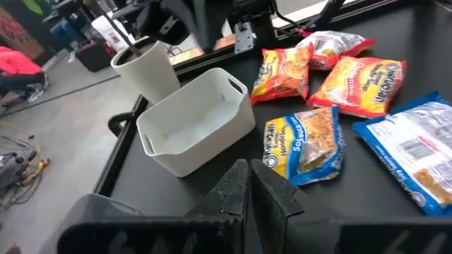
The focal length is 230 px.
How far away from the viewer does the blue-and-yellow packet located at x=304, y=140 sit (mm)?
318
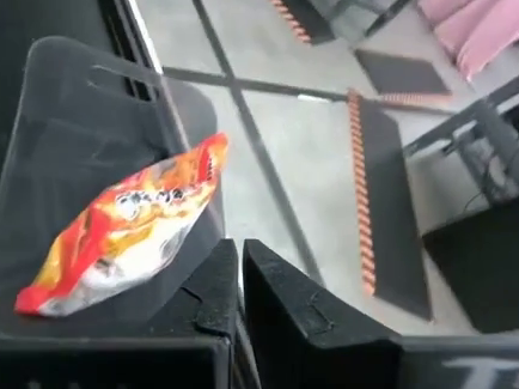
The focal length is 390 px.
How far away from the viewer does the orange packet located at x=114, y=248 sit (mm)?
216
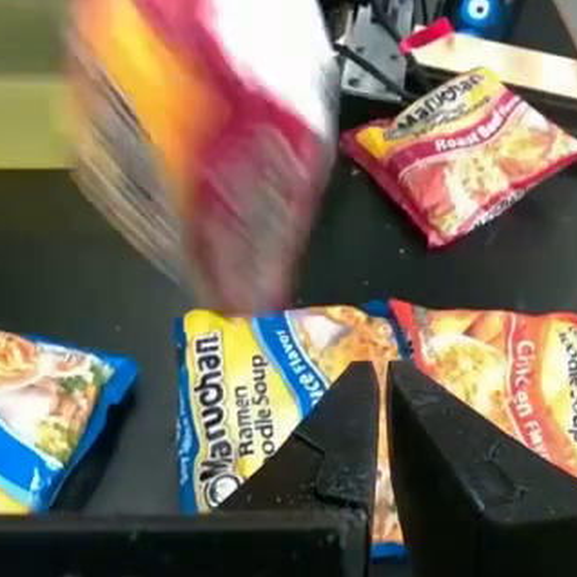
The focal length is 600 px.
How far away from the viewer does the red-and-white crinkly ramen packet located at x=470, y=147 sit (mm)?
412
